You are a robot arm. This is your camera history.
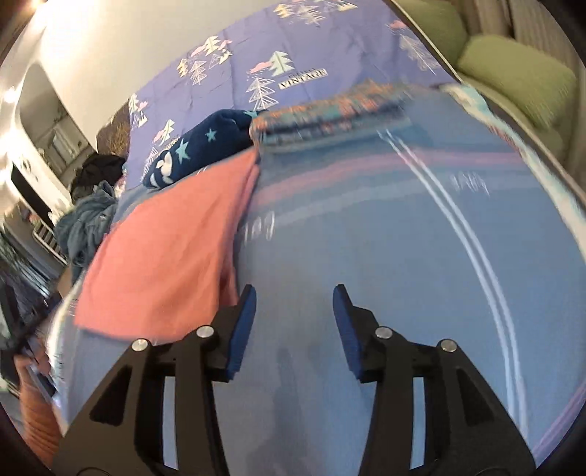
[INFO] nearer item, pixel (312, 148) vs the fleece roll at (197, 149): pixel (312, 148)
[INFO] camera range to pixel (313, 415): 10.3 centimeters
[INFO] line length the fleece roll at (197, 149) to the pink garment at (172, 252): 25.3 centimeters
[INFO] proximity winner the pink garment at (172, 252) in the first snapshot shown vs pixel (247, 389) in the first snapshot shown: pixel (247, 389) in the first snapshot shown
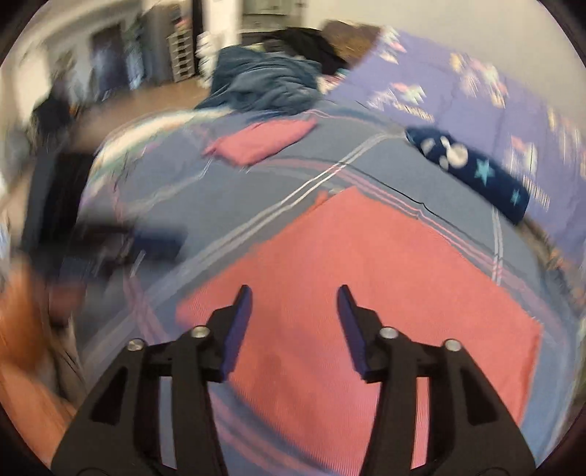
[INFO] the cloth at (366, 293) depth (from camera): 20.3 centimeters
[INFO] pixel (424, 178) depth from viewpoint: 35.1 centimeters
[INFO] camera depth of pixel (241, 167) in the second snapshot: 45.7 centimeters
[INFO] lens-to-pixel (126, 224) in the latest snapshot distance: 19.0 centimeters
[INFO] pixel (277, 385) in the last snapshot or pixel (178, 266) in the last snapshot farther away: pixel (178, 266) in the last snapshot
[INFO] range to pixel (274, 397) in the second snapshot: 13.7 centimeters
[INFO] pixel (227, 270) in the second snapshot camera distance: 21.4 centimeters
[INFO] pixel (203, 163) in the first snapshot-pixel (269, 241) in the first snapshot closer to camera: pixel (269, 241) in the first snapshot
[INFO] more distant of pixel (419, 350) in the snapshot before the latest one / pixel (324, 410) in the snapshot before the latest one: pixel (324, 410) in the snapshot before the latest one
